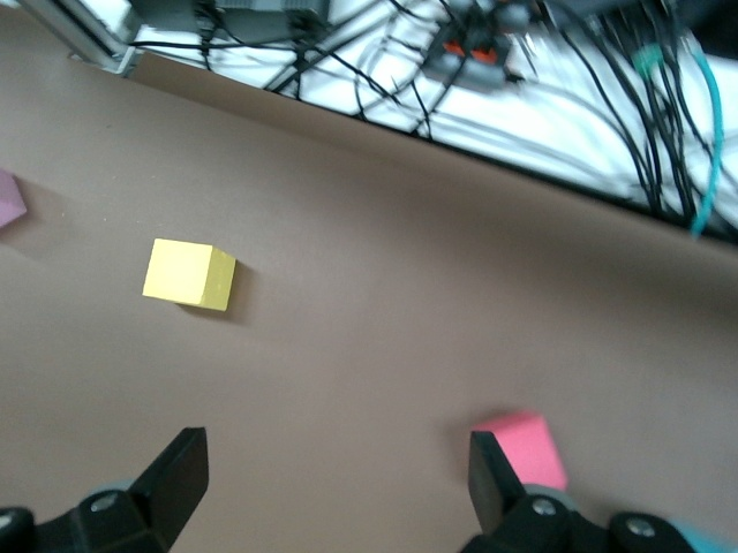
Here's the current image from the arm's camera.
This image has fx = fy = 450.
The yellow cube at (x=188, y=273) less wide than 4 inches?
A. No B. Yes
B.

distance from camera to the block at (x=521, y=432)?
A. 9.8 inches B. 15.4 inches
B.

